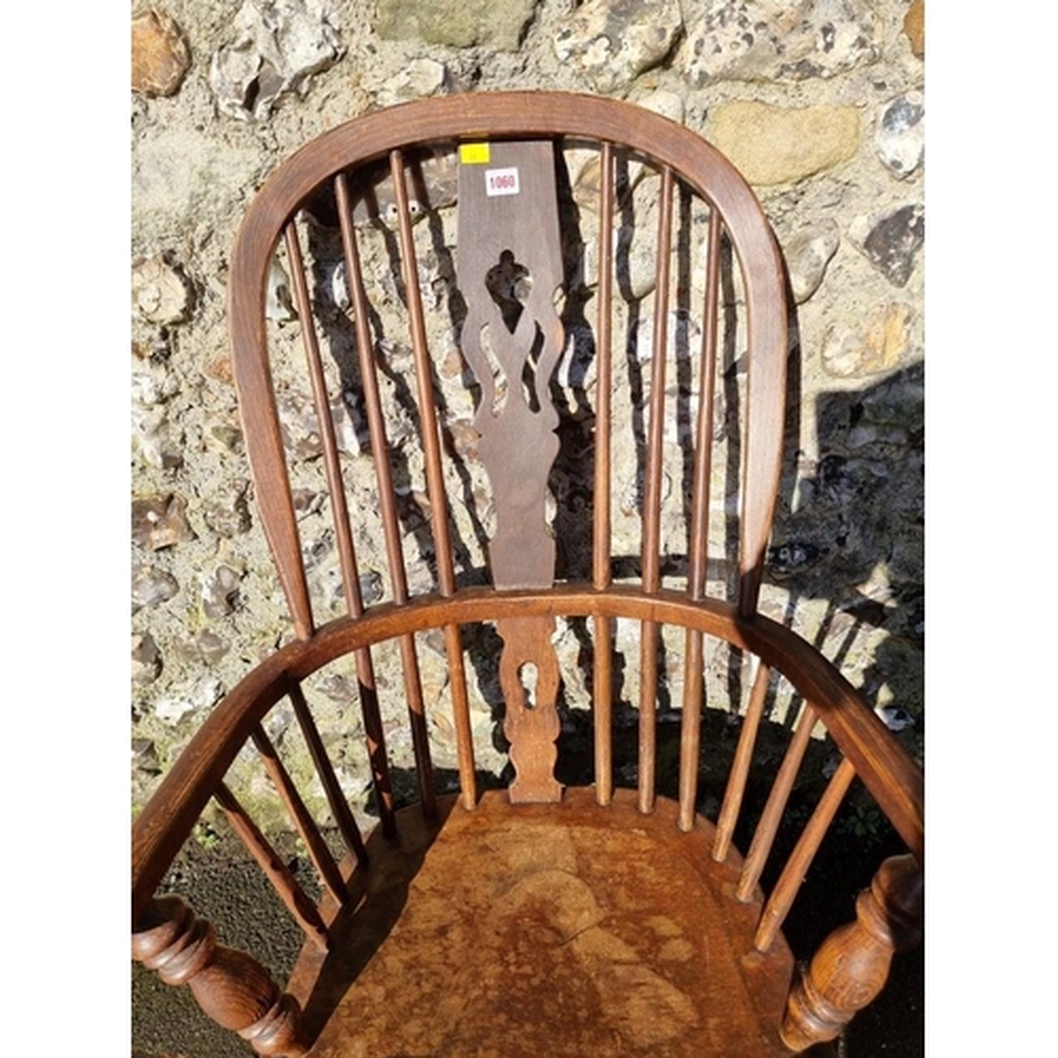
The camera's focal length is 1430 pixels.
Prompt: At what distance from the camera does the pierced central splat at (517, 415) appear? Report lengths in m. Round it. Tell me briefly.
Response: About 1.4 metres.

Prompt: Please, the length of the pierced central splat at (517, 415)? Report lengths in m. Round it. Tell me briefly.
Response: 0.6 metres.

